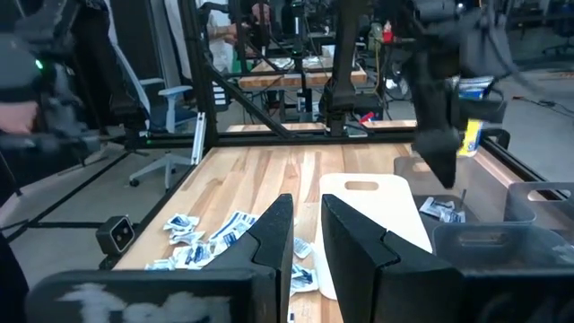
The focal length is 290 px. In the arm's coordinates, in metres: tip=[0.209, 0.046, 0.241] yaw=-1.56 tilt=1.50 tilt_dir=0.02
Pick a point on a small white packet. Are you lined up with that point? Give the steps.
Small white packet: pixel (301, 247)
Spot straight below the gripper: below the image
Gap right in the image ≈ -0.015 m
Gap up in the image ≈ 0.260 m
Image right, in the arm's axes = (cos(yaw), sin(yaw)) = (cos(-1.56), sin(-1.56)) = (0.011, -1.000)
Image up, in the arm's axes = (-sin(yaw), cos(yaw)) = (1.000, 0.011)
Move = gap right * image right + gap up * image up = -0.015 * (0.011, -1.000) + 0.260 * (1.000, 0.011) = (0.260, 0.018) m
Target = tip + move = (0.209, 0.046) + (0.260, 0.018) = (0.469, 0.064) m
Distance to move = sqrt(0.260^2 + 0.018^2) = 0.261 m
Lined up (within 0.02 m)? 0.261 >= 0.02, so no
